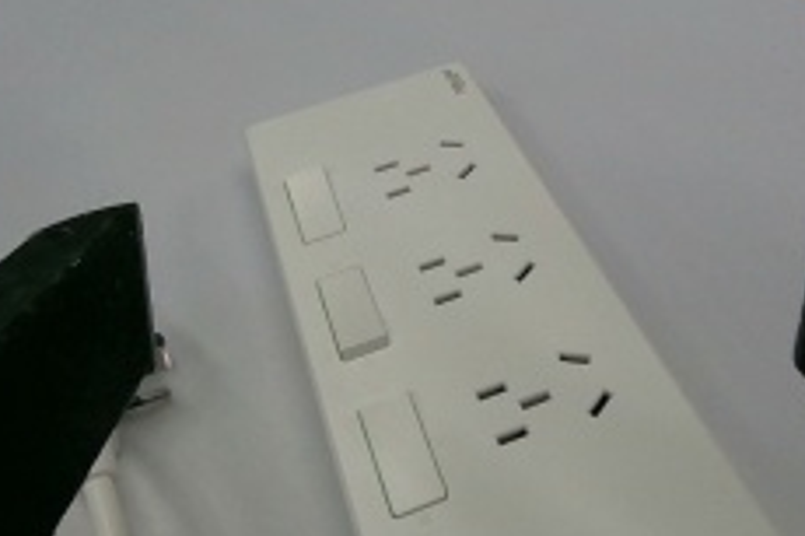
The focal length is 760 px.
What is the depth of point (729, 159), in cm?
26.8
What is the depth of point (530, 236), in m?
0.224
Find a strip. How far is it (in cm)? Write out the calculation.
Location: (456, 345)
Endpoints: (346, 493), (626, 306)
Size in pixels = sqrt((626 - 346)^2 + (493 - 306)^2) = 337 px
Physical size: about 8.6 cm
Depth = focal length * physical size / size in pixels = 760 * 8.6 / 337 = 19.4 cm
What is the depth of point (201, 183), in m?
0.293
